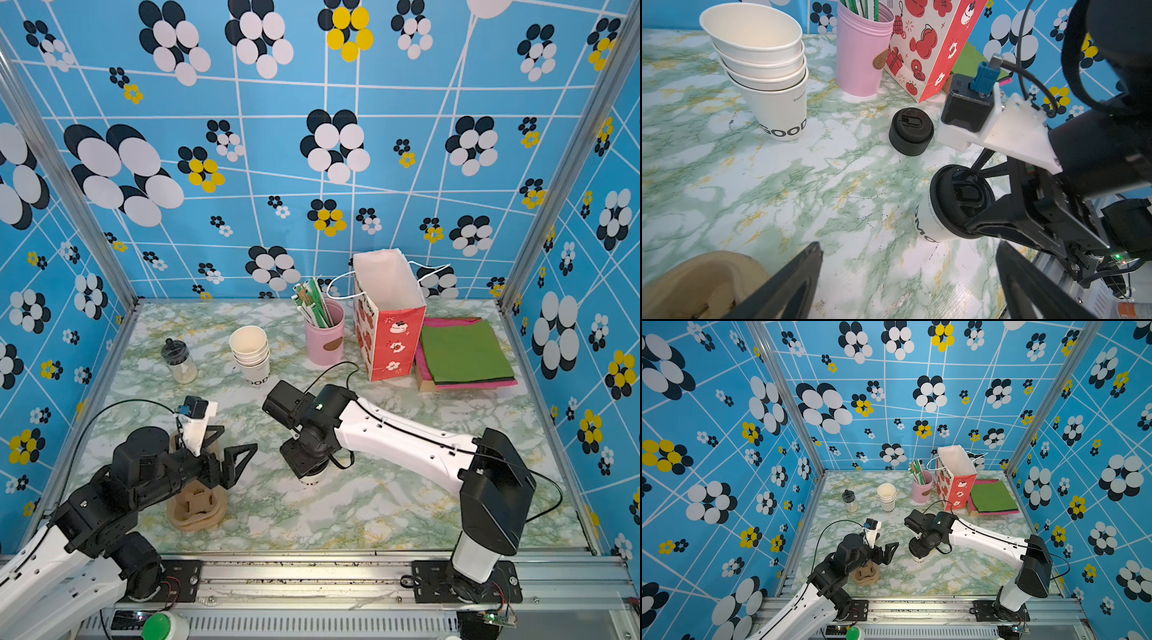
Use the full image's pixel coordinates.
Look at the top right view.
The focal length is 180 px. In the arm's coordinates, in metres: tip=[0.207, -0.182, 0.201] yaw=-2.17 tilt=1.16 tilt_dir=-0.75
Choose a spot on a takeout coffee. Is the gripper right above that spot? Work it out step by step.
Takeout coffee: pixel (932, 221)
Where the gripper would land: (860, 280)
Gap right in the image: about 0.072 m
Gap up in the image: about 0.054 m
Image right, in the arm's axes = (cos(yaw), sin(yaw)) = (cos(-2.17), sin(-2.17)) = (-0.564, -0.826)
Image up, in the arm's axes = (-sin(yaw), cos(yaw)) = (0.826, -0.564)
Move = gap right * image right + gap up * image up = 0.072 * (-0.564, -0.826) + 0.054 * (0.826, -0.564) = (0.004, -0.090) m
New position = tip + move = (0.207, -0.182) + (0.004, -0.090) = (0.211, -0.272) m
Length of the move = sqrt(0.004^2 + (-0.090)^2) = 0.090 m
Lined up (within 0.02 m)? 0.090 >= 0.02, so no
